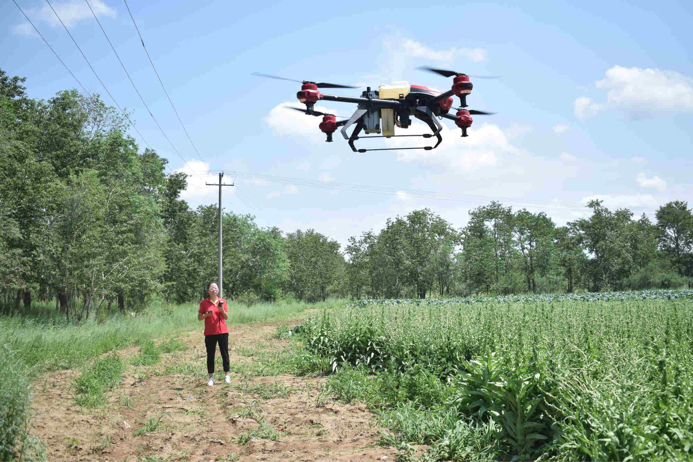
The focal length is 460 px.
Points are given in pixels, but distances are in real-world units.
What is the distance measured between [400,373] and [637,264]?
55320 mm

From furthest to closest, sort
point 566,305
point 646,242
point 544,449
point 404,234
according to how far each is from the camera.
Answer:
point 646,242 > point 404,234 > point 566,305 > point 544,449

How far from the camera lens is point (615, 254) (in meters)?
47.8

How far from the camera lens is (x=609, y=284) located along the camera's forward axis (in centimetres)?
4866

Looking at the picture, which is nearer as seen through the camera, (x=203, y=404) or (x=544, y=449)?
(x=544, y=449)

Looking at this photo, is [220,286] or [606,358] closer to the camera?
[606,358]

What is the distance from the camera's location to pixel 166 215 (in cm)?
3256

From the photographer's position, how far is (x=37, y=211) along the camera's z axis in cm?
1969

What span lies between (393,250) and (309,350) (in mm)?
33353

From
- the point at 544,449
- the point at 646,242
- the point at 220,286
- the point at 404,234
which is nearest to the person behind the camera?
the point at 544,449

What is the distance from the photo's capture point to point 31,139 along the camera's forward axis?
874 inches

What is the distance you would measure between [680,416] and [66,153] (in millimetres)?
28913

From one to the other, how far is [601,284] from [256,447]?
5209cm

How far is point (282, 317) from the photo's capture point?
23.5 m

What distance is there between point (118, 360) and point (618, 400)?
32.4ft

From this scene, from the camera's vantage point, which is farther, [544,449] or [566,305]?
[566,305]

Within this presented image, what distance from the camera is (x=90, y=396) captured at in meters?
7.29

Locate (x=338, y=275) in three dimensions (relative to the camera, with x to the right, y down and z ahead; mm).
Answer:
(-971, 5307, 54406)

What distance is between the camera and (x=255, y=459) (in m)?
5.22

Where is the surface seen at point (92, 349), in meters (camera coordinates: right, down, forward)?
(-6.56, 3.05, 11.77)

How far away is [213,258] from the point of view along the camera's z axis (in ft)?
119

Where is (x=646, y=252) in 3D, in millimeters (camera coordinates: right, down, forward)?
(35356, 2509, 53750)

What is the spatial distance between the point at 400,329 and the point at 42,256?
1541 centimetres
